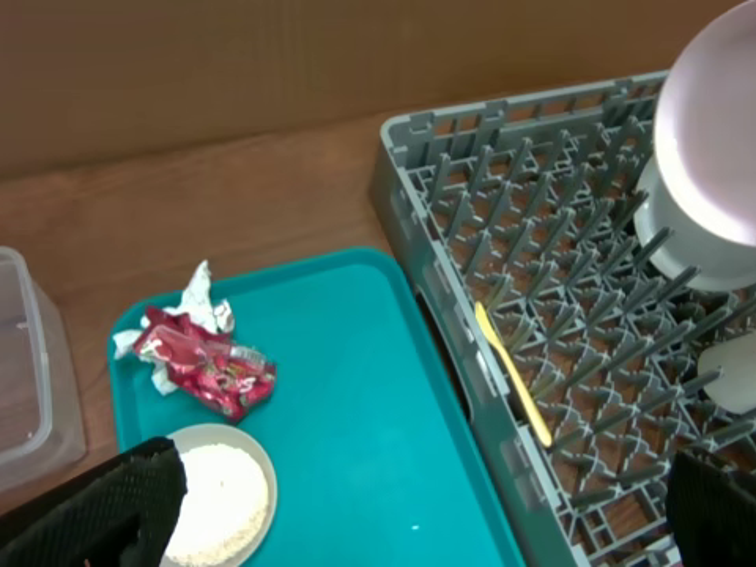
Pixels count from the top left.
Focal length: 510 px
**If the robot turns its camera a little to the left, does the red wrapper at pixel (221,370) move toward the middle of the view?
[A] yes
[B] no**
A

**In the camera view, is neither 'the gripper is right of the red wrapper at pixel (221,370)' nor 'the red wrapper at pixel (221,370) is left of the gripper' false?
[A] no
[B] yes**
B

